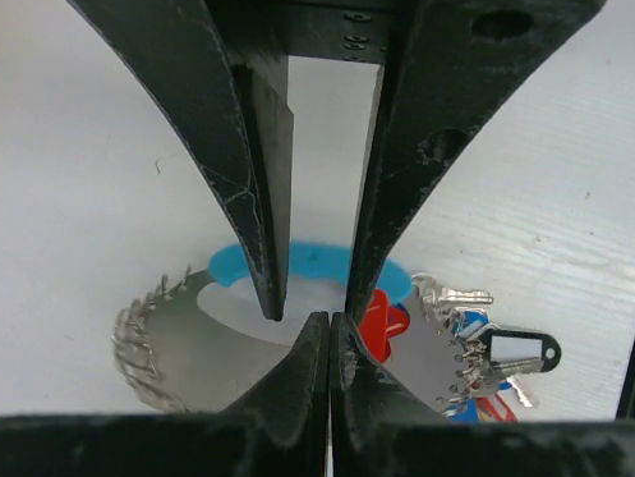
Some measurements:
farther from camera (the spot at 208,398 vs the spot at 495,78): spot at 208,398
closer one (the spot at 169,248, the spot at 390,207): spot at 390,207
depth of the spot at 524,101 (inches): 11.9
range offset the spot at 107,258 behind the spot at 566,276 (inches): 1.7
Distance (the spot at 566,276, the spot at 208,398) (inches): 8.7
